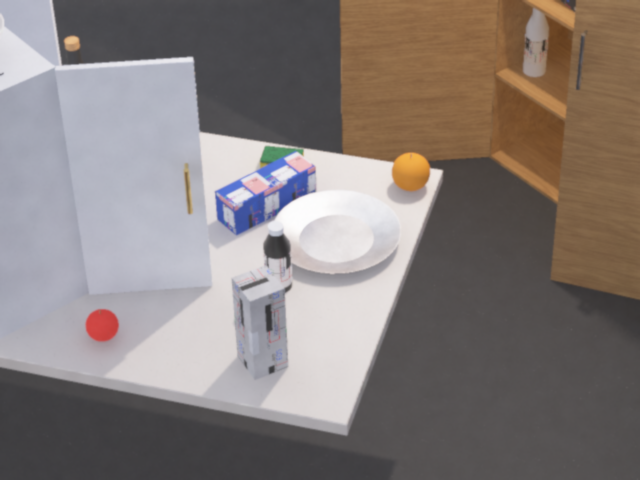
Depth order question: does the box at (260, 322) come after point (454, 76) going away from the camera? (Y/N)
N
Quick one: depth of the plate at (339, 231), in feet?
10.9
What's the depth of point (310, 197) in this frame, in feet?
11.1
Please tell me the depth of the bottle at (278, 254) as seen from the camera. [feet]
10.3
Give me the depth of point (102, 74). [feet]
9.4
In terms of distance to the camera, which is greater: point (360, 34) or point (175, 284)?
point (360, 34)
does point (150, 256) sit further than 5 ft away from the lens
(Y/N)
Y
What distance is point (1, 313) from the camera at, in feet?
10.1
